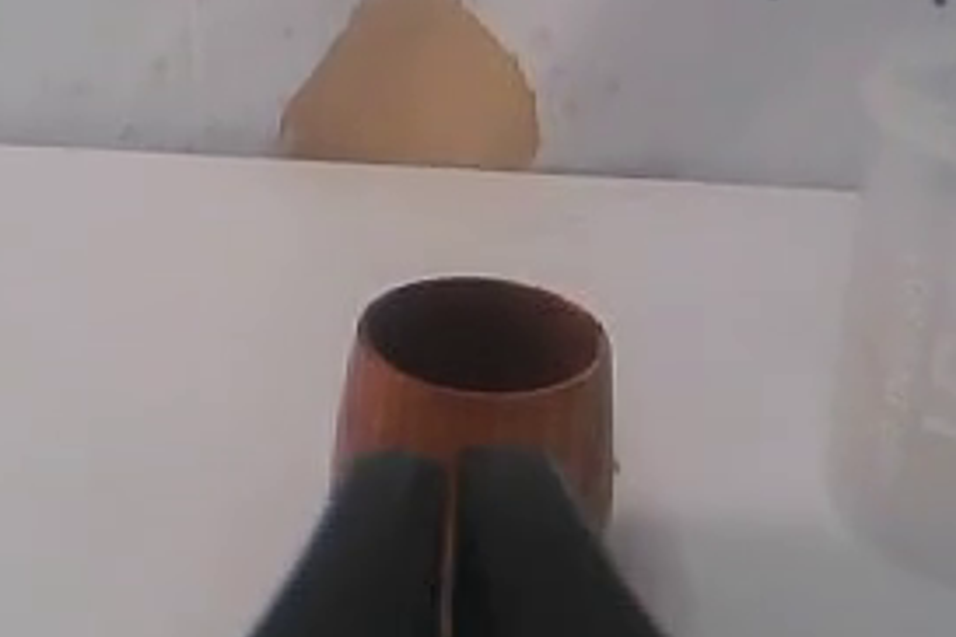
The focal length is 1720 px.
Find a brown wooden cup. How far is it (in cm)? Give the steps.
Position in the image: (467, 358)
Opposite edges: (352, 361), (609, 415)
Size in the image = sqrt((609 - 352)^2 + (415 - 361)^2) = 263 px
Physical size ≈ 6.7 cm
Depth = focal length * physical size / size in the image = 1720 * 6.7 / 263 = 43.8 cm
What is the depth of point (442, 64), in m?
0.749
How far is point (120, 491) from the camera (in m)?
0.507
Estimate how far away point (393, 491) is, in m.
0.108
